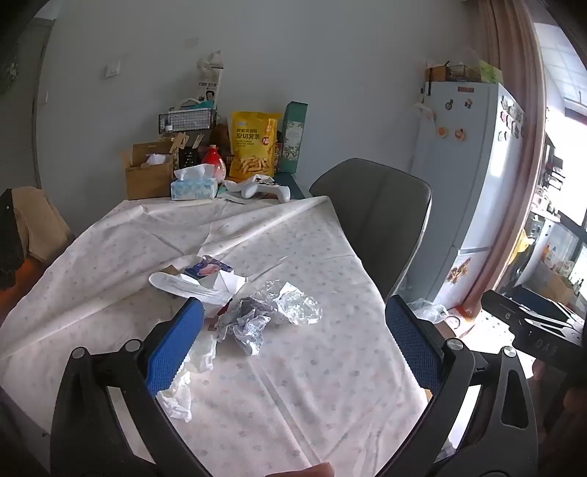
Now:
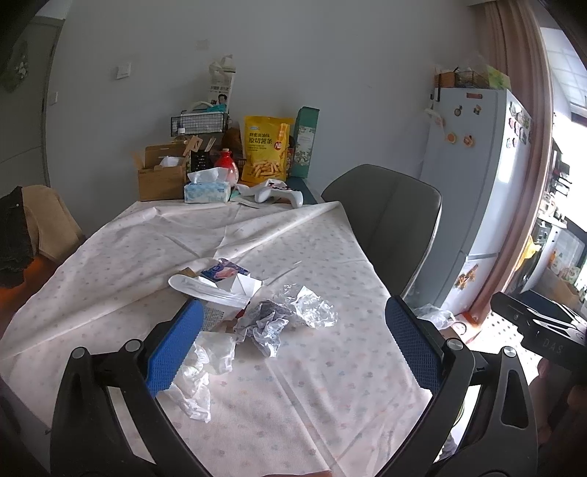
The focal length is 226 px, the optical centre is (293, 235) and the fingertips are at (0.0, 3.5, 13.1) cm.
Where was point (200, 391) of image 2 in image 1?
[182, 390]
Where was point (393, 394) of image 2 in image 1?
[380, 394]
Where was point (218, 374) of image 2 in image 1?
[200, 373]
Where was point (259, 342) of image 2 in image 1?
[240, 340]
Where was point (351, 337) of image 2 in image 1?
[336, 335]
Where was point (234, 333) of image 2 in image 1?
[215, 331]
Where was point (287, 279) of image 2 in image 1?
[272, 275]
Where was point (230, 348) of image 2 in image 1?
[211, 346]
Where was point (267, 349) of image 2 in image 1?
[249, 347]
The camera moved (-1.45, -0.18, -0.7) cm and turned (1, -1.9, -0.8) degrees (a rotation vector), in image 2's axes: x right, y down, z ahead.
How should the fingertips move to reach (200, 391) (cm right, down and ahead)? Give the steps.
Same point in image 1: (182, 390)
Lens distortion: too large to triangulate
Depth by eye ≈ 18.3 cm
Right of the camera ≈ -9.8 cm
Down from the camera ≈ 16.6 cm
From the fingertips = (right, down, depth) − fingertips = (-9.8, 16.6, 18.3) − (0.0, 3.5, 13.1) = (-9.8, 13.1, 5.2) cm
Between the fingers? no
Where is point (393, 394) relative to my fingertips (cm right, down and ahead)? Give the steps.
Same point in image 1: (380, 394)
Lens distortion: too large to triangulate
Depth by eye ≈ 20.5 cm
Right of the camera ≈ 12.2 cm
Down from the camera ≈ 19.6 cm
From the fingertips = (right, down, depth) − fingertips = (12.2, 19.6, 20.5) − (0.0, 3.5, 13.1) = (12.2, 16.1, 7.4) cm
Between the fingers? no
